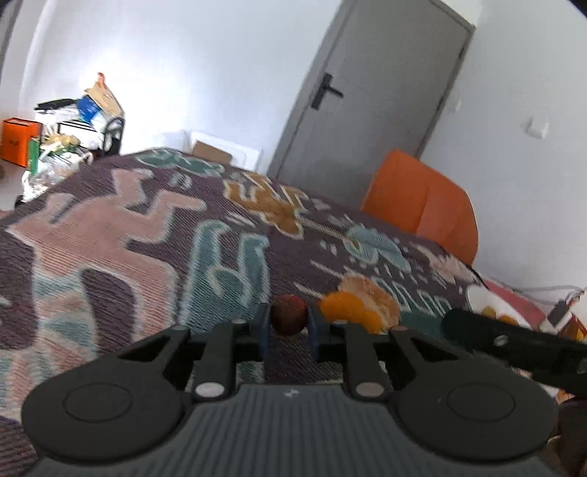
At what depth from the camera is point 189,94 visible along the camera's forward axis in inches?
53.50

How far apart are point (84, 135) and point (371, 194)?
1.631 metres

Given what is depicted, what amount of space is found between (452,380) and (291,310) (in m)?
0.091

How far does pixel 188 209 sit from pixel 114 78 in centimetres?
173.7

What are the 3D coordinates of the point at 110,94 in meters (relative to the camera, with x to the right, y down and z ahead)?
(-1.119, -0.938, 1.224)

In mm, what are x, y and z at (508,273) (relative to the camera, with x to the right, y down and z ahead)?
(862, 112, 825)

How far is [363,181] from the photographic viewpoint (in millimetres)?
1710

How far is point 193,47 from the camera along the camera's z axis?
121.2 cm

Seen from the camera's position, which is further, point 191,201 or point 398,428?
point 191,201

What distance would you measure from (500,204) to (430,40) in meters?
1.180

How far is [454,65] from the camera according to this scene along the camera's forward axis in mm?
1293

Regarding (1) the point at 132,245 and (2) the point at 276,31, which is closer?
(1) the point at 132,245

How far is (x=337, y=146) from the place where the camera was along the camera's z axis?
1585 mm

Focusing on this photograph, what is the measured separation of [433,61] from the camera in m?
1.292

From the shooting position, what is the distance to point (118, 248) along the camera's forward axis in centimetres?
17.9

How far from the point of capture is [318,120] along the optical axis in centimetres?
149.9

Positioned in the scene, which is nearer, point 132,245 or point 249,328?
point 249,328
